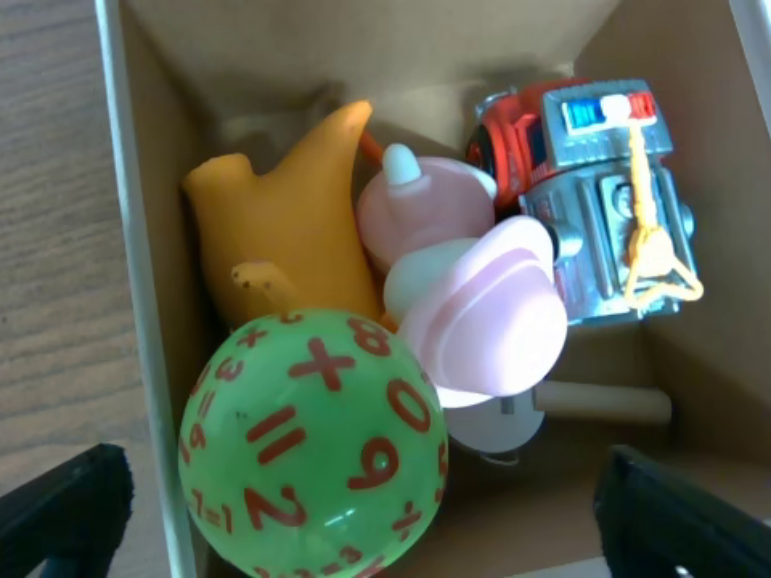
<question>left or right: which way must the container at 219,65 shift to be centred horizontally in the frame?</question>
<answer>Right</answer>
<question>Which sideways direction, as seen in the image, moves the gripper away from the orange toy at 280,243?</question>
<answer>Right</answer>
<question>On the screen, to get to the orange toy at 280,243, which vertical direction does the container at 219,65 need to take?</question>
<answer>Down</answer>
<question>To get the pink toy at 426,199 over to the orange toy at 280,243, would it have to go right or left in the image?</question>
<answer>Left</answer>
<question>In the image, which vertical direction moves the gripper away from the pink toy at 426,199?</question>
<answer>Down</answer>
